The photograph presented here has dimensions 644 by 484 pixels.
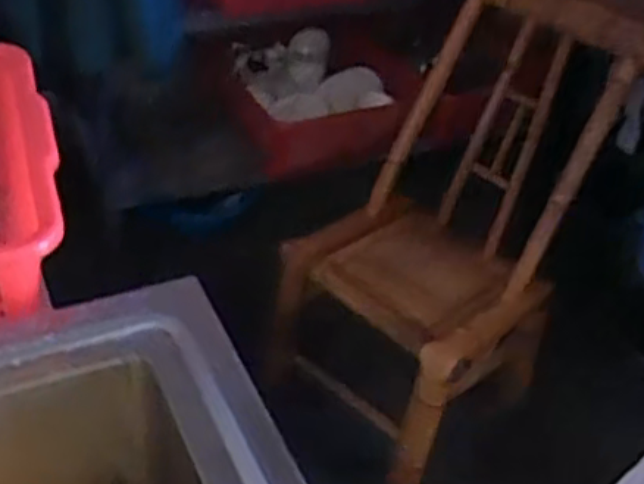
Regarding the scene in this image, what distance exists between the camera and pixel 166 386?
2.489 feet

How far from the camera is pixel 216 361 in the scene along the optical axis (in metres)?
0.78

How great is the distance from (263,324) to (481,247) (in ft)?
1.61

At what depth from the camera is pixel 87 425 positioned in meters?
0.88

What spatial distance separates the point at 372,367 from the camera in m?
1.81

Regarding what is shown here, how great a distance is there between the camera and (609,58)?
154.8 centimetres

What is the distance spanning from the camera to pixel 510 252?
6.201 feet

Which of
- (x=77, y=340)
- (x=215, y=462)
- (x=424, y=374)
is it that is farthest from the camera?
(x=424, y=374)

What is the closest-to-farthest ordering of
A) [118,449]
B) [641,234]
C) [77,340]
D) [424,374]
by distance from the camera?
[77,340] → [118,449] → [424,374] → [641,234]

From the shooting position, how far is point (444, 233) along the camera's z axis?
1838 millimetres

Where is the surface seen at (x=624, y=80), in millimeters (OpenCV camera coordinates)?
(508, -272, 1465)

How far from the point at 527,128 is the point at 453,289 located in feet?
1.15

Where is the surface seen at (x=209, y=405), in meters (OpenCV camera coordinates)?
(-0.095, 0.138, 0.736)

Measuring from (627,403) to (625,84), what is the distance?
77.0 centimetres

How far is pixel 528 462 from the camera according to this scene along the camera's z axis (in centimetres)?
192.8

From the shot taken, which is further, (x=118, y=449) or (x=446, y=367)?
(x=446, y=367)

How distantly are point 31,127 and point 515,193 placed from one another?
1.10 metres

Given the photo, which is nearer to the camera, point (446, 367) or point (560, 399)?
point (446, 367)

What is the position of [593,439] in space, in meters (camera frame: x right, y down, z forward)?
(0.594, 0.431, 1.929)

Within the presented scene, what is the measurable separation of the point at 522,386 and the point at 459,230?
1.150 ft

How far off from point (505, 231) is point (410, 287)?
27.6cm

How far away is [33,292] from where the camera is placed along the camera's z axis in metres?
0.83

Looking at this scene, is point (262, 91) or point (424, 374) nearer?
point (424, 374)
